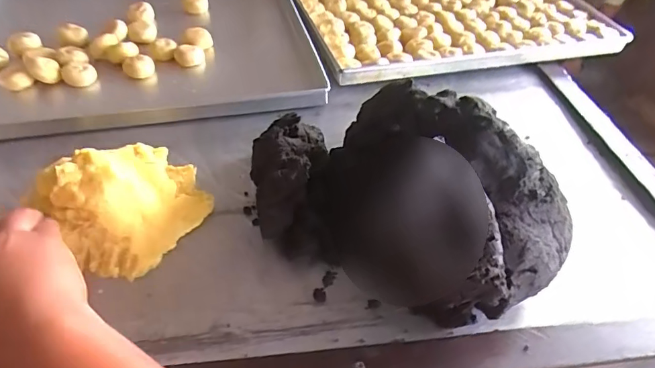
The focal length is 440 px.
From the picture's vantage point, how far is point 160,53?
613mm

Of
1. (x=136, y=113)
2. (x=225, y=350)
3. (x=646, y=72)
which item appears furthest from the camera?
(x=646, y=72)

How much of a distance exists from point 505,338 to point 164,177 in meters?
0.35

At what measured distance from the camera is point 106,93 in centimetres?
59.4

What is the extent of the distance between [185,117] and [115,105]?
124 millimetres

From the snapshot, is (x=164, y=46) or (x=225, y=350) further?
(x=164, y=46)

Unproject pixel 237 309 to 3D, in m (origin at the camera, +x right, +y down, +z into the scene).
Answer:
(-0.079, 0.110, 0.390)

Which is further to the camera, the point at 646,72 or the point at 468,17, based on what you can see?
the point at 646,72

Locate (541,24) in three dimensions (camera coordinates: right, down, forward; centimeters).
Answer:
(36.1, -26.8, 74.7)

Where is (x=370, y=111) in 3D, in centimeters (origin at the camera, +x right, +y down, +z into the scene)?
(4.6, -7.6, 46.7)

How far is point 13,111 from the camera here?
59.3 centimetres

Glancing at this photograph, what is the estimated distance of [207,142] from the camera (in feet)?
1.91

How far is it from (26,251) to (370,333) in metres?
0.27

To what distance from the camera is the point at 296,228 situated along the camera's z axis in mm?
428

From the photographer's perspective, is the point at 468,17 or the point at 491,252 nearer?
the point at 491,252

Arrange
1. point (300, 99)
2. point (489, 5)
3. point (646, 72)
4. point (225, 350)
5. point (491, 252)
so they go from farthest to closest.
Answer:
1. point (646, 72)
2. point (489, 5)
3. point (300, 99)
4. point (225, 350)
5. point (491, 252)

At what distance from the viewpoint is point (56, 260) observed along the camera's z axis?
1.051 feet

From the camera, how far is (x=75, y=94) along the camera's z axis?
57.6 centimetres

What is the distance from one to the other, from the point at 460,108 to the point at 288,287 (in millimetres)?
237

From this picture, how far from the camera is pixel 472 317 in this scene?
15.34 inches

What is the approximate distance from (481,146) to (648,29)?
1.83m

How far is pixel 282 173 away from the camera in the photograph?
41.2cm

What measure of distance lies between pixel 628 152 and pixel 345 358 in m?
0.46
